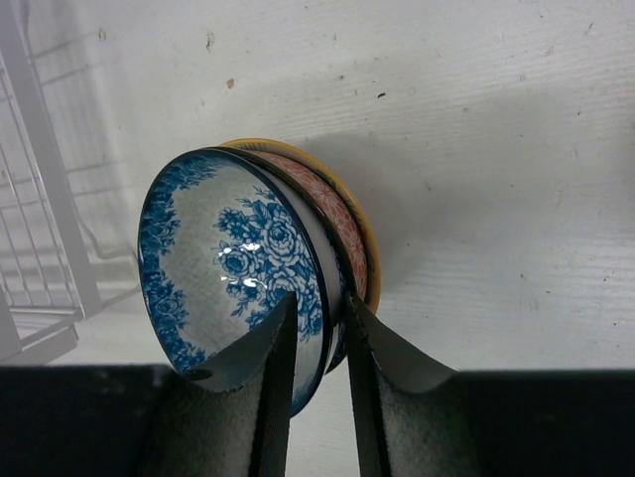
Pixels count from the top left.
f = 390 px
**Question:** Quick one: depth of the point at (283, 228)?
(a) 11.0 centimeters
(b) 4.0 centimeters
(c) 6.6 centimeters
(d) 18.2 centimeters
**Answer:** d

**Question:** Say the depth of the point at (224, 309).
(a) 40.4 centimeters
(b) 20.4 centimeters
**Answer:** b

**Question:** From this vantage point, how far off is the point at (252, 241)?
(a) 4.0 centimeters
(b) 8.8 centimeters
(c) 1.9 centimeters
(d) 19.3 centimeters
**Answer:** d

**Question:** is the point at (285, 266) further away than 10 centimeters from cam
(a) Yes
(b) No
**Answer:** a

